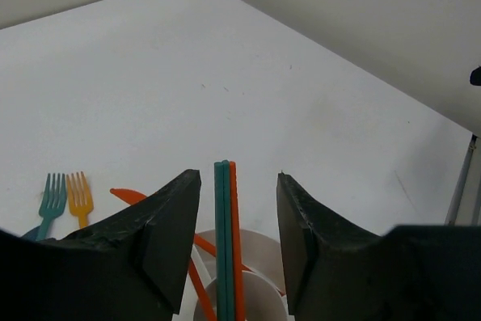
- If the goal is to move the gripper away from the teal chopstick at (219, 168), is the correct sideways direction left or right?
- Right.
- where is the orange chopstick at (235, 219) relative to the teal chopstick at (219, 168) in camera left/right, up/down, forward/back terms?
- 0.3in to the right, 1.2in down, 0.5in forward.
